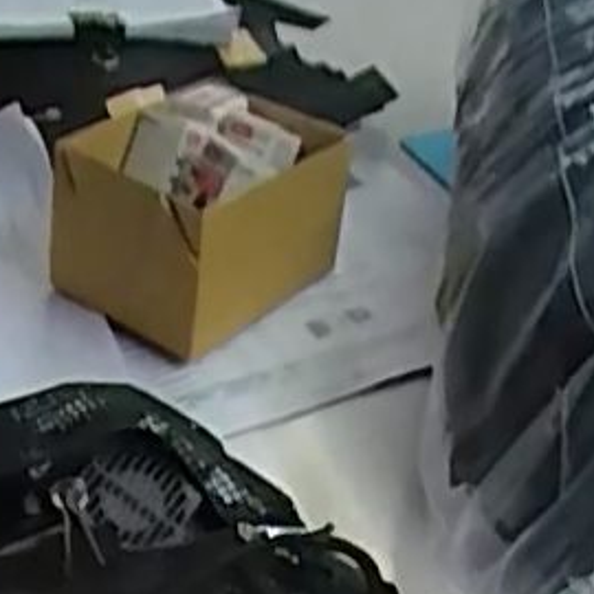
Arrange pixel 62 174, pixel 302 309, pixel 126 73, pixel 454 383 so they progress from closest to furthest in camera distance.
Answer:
pixel 454 383 < pixel 62 174 < pixel 302 309 < pixel 126 73

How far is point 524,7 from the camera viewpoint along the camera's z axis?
0.700 meters

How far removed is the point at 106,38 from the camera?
82.0 cm

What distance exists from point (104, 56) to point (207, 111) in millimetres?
153

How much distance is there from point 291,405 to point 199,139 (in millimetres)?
155

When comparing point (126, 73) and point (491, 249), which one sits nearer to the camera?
point (491, 249)

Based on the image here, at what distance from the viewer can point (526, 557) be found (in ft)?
1.545

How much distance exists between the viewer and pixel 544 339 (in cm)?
50.3

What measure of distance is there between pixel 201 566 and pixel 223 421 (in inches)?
7.78

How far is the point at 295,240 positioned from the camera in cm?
67.4

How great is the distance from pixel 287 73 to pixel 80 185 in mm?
305

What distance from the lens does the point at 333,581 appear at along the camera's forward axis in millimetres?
474

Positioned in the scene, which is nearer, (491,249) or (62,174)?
(491,249)

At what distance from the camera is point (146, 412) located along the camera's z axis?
1.603 feet

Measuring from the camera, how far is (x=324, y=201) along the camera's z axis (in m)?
0.687

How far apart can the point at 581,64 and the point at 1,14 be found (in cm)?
41.1

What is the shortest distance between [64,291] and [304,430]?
6.30 inches

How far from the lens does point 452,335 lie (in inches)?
21.08

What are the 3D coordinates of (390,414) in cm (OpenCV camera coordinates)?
(4.5, 5.7, 63.4)

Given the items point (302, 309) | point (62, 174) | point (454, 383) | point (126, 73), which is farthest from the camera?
point (126, 73)

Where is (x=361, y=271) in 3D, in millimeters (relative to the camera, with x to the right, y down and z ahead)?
(36, -14, 738)

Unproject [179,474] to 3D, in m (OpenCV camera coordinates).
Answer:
(-0.044, 0.066, 0.479)

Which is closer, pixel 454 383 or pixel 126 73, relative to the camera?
pixel 454 383
